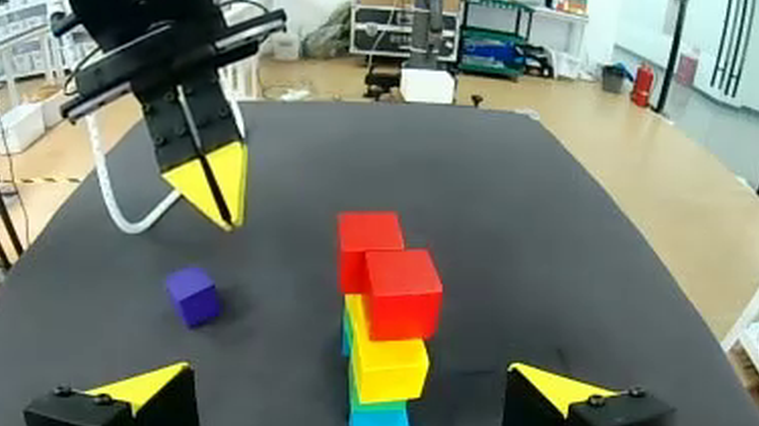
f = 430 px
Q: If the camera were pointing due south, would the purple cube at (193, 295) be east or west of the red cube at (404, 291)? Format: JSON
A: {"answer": "east"}
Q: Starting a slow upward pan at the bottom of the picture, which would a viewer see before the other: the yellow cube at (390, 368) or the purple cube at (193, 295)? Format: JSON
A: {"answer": "the yellow cube"}
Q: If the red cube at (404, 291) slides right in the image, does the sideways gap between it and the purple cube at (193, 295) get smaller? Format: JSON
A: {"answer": "no"}
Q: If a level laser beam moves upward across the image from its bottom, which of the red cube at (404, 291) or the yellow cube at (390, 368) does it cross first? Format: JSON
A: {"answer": "the yellow cube"}
